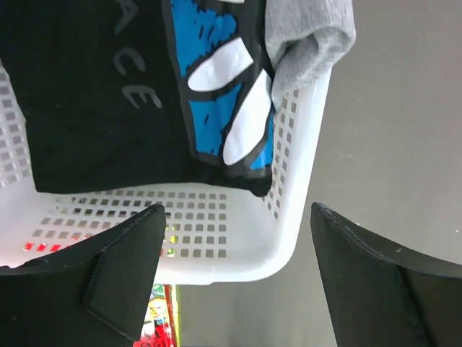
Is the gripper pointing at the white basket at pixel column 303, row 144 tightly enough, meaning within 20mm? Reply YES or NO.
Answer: NO.
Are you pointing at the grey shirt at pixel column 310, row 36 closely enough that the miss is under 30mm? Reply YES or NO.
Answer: NO.
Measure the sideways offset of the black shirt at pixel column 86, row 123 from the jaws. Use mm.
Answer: 124mm to the left.
